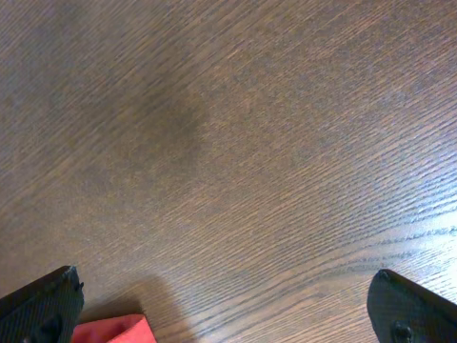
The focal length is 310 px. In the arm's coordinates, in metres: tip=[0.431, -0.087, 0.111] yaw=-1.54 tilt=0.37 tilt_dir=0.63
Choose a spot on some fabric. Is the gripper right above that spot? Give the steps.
Fabric: pixel (127, 329)
Where the gripper would land: (262, 200)
Error right in the image ≈ -0.100 m
Error up in the image ≈ -0.105 m
Image right, in the arm's axes = (cos(yaw), sin(yaw)) = (cos(-1.54), sin(-1.54)) = (0.031, -1.000)
Image up, in the arm's axes = (-sin(yaw), cos(yaw)) = (1.000, 0.031)
Move = error right × image right + error up × image up = -0.100 × (0.031, -1.000) + (-0.105) × (1.000, 0.031) = (-0.108, 0.097) m
New position = tip + move = (0.431, -0.087) + (-0.108, 0.097) = (0.323, 0.010) m
Distance to move = √((-0.108)² + 0.097²) = 0.145 m
Lined up (within 0.02 m)? 0.145 ≥ 0.02, so no
